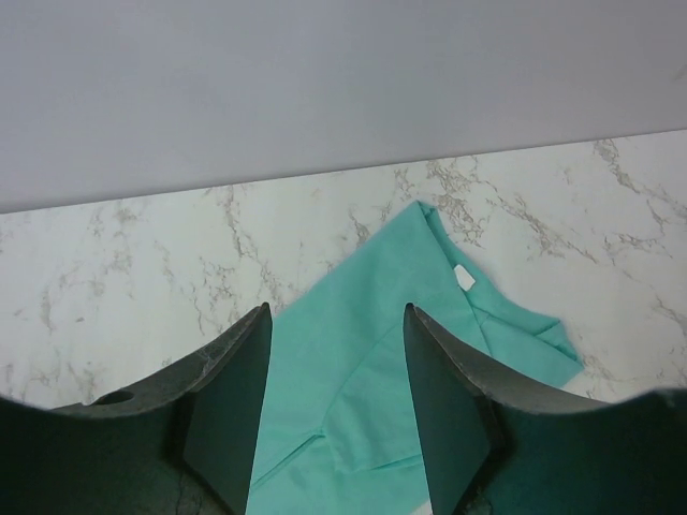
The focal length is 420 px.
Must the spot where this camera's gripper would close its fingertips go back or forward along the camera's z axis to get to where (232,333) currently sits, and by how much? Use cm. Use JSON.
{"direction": "back", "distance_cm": 3.1}

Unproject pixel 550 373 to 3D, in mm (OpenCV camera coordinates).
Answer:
(180, 100, 360)

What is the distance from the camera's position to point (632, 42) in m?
0.317

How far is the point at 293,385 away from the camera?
42.0 cm

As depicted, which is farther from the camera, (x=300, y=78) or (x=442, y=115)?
(x=442, y=115)

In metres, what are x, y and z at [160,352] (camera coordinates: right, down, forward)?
(-0.207, 0.108, 0.478)

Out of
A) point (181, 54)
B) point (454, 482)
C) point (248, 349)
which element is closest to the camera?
point (454, 482)

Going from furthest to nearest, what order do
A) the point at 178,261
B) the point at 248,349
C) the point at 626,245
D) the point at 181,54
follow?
the point at 178,261 > the point at 626,245 > the point at 181,54 > the point at 248,349

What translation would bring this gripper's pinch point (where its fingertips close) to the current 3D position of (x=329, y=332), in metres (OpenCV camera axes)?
(-0.011, 0.055, 0.281)

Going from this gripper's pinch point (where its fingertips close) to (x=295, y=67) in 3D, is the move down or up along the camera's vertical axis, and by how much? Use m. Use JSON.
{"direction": "up", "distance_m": 0.184}

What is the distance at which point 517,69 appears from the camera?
34.7 cm

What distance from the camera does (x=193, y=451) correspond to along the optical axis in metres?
0.073

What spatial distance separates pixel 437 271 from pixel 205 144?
28.9cm

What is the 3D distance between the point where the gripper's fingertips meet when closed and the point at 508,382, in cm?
7.6

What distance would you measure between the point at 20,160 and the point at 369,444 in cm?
52.9

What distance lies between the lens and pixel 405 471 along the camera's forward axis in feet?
1.196

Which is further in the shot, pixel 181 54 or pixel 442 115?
pixel 442 115

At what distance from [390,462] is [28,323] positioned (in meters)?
0.501

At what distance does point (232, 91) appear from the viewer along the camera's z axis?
386 millimetres

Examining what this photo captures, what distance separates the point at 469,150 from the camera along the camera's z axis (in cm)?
45.7

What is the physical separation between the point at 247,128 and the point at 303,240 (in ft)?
0.442

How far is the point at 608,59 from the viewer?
333 millimetres

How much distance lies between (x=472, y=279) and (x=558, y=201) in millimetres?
117

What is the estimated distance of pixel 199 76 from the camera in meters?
0.371

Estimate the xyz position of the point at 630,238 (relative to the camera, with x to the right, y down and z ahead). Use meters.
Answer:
(0.267, -0.018, 0.384)

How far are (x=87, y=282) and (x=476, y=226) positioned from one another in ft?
1.605
